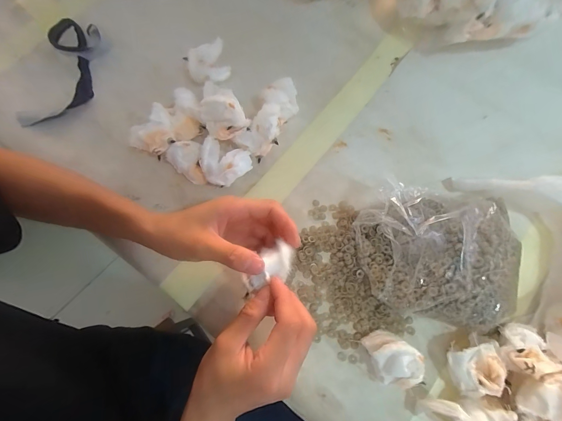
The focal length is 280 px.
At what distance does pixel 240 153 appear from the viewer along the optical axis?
1.185 feet

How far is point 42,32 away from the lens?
0.427m

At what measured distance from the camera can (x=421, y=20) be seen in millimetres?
420

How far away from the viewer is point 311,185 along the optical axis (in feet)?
1.253

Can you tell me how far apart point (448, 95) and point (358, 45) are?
0.161 metres

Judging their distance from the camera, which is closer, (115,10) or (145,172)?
(145,172)

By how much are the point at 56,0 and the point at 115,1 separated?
0.090 metres

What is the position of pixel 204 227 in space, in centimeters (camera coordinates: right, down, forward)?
(-7.3, 1.6, 26.9)

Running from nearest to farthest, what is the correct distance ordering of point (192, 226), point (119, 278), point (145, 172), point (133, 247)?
point (192, 226) < point (133, 247) < point (145, 172) < point (119, 278)

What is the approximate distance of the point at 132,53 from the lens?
44.1 cm

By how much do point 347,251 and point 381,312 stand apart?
0.079 metres

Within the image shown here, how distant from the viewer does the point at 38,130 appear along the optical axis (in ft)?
1.278

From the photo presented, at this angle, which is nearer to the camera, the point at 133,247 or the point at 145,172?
the point at 133,247

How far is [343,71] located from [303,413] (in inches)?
18.15

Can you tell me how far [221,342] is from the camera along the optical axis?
0.818ft

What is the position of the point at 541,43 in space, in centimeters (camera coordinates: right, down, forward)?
(39.4, -25.2, 42.9)

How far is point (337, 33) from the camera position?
45.7cm

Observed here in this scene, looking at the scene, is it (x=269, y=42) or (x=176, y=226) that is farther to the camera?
(x=269, y=42)

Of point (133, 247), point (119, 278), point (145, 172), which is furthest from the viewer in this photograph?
point (119, 278)

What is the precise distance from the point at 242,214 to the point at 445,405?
0.904ft

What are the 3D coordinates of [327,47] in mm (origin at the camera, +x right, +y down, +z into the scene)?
(74, -259, 449)

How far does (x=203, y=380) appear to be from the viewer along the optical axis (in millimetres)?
244

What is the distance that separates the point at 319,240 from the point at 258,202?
10.9 cm
